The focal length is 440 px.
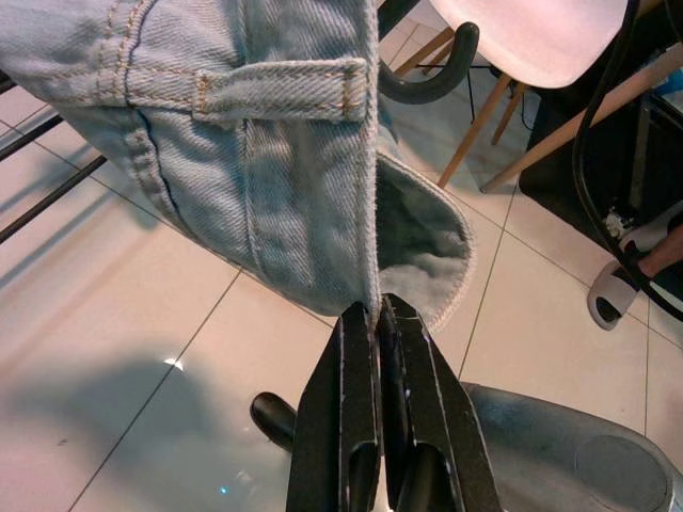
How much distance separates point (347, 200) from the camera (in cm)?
9.5

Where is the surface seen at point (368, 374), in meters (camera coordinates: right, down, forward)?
(0.005, 0.021, 0.078)

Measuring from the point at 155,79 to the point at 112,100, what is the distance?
0.045 feet

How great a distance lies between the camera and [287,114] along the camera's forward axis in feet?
0.33

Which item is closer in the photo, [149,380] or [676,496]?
[676,496]

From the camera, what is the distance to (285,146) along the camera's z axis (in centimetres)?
11.8

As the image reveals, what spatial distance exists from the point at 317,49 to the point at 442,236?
0.06m

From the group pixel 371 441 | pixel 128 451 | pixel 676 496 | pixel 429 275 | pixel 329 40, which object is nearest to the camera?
pixel 371 441

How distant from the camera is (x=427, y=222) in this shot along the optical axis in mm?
128

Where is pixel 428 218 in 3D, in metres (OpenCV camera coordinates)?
(0.025, -0.011, 0.127)

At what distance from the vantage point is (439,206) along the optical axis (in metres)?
0.12

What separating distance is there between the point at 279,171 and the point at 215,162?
0.064ft

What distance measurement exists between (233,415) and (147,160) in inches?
27.29

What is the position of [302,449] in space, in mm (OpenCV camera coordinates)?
(-6, 30, 67)

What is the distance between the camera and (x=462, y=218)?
12.2cm

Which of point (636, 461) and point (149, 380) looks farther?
point (149, 380)

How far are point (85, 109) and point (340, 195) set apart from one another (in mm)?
91

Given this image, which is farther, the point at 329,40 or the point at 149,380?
the point at 149,380

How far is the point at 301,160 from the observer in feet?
0.36

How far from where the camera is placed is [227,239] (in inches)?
5.14

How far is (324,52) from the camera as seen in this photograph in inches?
3.68

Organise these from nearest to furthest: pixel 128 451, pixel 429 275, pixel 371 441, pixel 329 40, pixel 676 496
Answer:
pixel 371 441
pixel 329 40
pixel 429 275
pixel 676 496
pixel 128 451

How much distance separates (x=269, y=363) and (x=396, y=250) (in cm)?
70.1
